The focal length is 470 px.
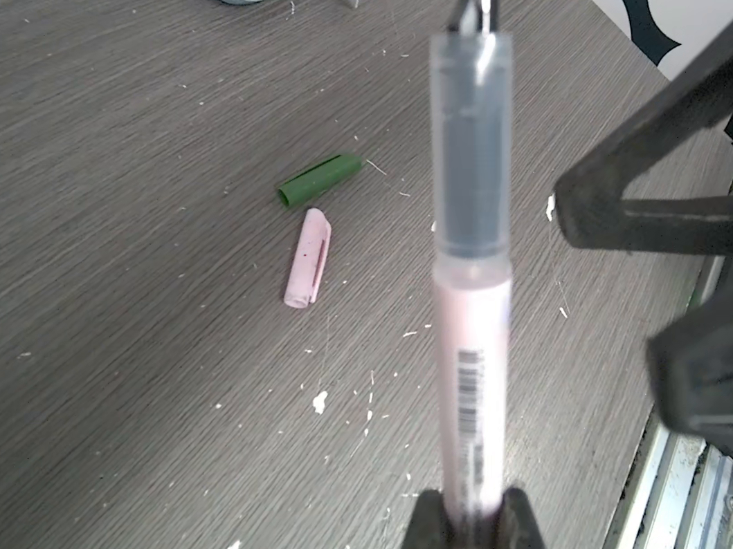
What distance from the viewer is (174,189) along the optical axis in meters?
0.292

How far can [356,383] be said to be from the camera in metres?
0.277

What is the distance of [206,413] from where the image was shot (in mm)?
256

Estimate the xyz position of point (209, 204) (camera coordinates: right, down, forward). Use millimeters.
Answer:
(-87, -39, 294)

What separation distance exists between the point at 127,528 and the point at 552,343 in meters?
0.255

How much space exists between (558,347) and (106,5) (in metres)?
0.361

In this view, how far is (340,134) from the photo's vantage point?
1.093 feet

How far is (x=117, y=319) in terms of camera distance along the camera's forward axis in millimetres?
262

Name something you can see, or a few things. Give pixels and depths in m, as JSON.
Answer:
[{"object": "desk", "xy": [75, 433], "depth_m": 0.243}]

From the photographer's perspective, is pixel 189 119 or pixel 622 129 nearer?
pixel 622 129

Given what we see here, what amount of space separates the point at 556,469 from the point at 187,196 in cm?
27.4

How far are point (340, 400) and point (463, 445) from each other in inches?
7.94

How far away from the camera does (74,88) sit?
0.982 feet

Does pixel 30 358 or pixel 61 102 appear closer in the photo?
pixel 30 358

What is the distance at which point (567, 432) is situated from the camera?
0.295 m

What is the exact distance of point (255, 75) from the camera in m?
0.333

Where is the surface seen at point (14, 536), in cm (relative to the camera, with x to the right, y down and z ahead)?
(-13.7, 9.8, 22.7)

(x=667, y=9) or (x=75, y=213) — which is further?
(x=667, y=9)
